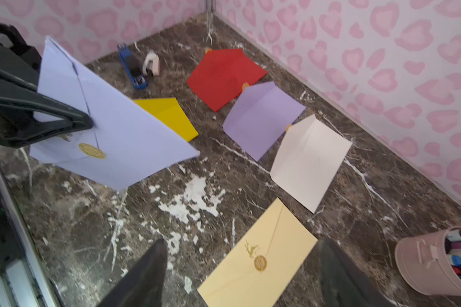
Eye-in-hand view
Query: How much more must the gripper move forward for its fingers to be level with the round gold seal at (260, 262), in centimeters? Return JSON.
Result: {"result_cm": 19.9}
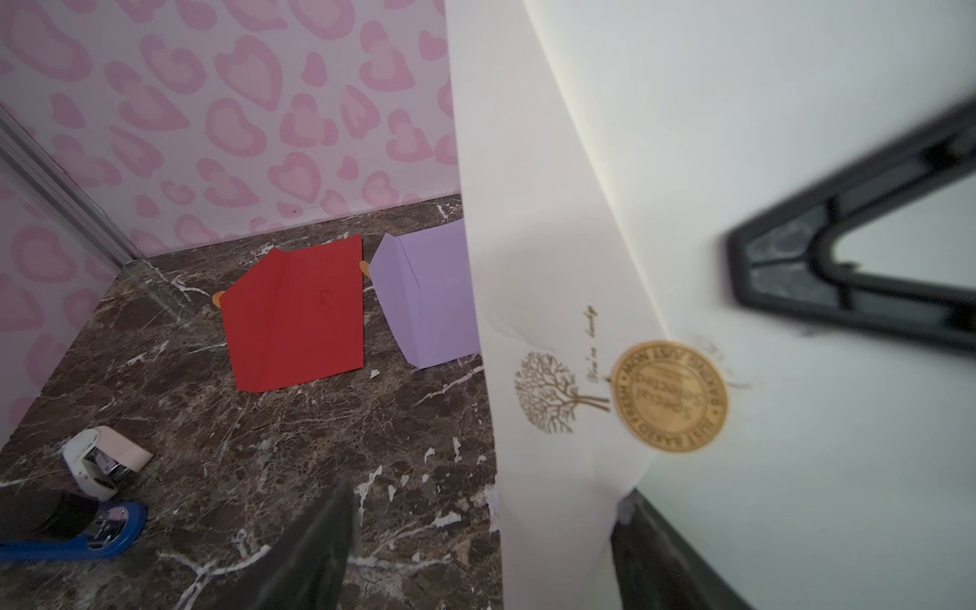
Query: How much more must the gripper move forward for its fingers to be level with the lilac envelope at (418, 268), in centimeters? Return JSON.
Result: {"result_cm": 35.7}
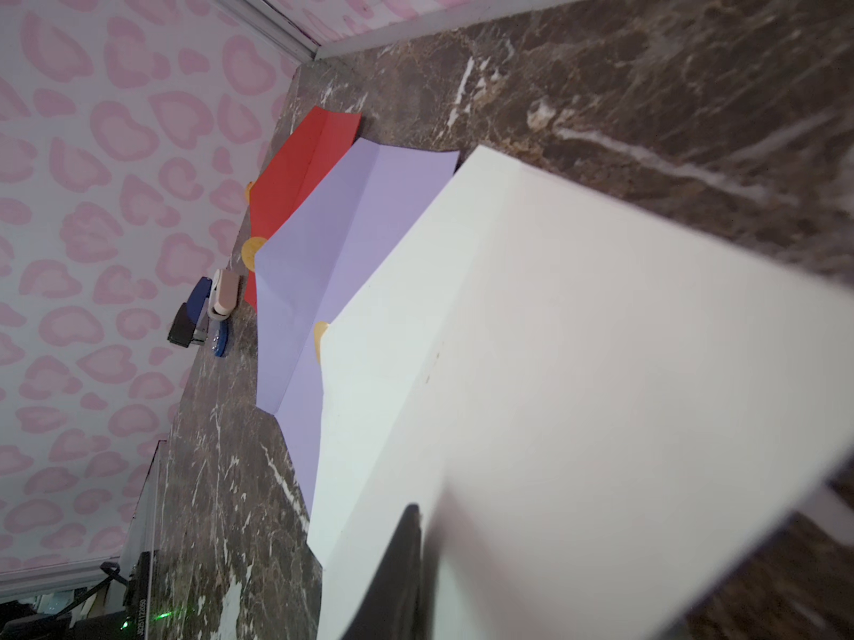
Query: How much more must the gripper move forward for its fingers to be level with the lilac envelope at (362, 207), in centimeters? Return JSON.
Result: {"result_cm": 20.9}
